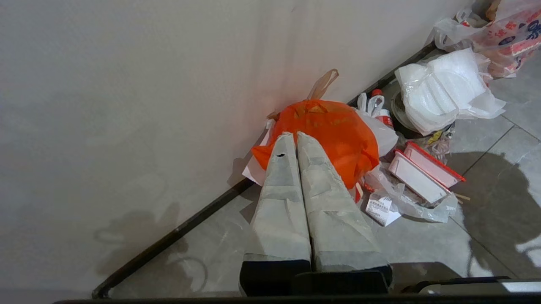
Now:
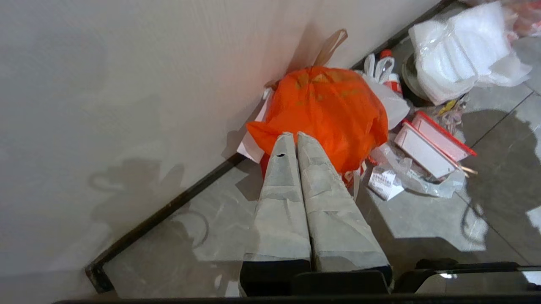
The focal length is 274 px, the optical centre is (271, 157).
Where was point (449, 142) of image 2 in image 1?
[440, 169]
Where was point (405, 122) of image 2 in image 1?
[396, 151]
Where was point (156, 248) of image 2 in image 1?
[161, 273]
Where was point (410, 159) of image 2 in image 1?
[403, 184]
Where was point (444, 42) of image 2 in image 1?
[426, 81]
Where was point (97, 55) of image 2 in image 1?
[135, 83]
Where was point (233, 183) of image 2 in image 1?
[237, 210]
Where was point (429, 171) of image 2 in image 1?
[424, 197]
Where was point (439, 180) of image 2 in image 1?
[433, 206]
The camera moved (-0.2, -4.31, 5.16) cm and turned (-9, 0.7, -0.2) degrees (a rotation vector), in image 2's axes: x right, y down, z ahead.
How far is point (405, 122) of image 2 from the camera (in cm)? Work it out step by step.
Same point in image 1: (396, 151)
Lens distortion: small
With the camera's turn undone = (396, 151) rotated by (9, -0.7, 0.2) degrees = (394, 108)
Shift in y = 108 - 122 = -14 px
Pixels from centre = 108 - 157 = -49 px
Depth = (focal length * move down - pixels from centre * move ahead) / shift = (274 * (-4.31) - (-49) * 5.16) / (-14) = (-1180.94 - (-252.84)) / (-14) = -928.1 / (-14) = 66.3 cm
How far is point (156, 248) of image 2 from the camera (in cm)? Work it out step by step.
Same point in image 1: (161, 273)
Lens distortion: small
With the camera's turn undone = (161, 273) rotated by (9, -0.7, 0.2) degrees = (163, 225)
Shift in y = 225 - 248 = -23 px
Pixels from centre = 225 - 157 = 68 px
Depth = (focal length * move down - pixels from centre * move ahead) / shift = (274 * (-4.31) - 68 * 5.16) / (-23) = (-1180.94 - 350.88) / (-23) = -1531.82 / (-23) = 66.6 cm
